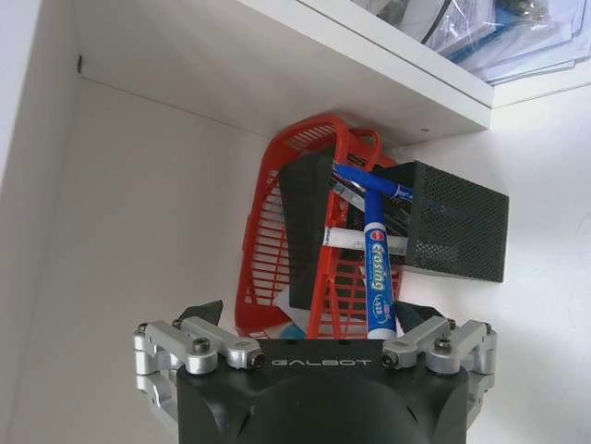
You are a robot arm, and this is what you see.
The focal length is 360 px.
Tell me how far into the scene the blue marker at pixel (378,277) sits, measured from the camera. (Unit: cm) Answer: 24 cm
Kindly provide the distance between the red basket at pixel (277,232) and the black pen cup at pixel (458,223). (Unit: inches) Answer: 10 in
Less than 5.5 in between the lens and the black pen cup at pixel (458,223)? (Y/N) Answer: N
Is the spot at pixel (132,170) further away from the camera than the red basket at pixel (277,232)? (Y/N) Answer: N
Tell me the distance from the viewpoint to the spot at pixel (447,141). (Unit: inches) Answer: 14 in
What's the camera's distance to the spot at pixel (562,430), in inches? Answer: 9 in
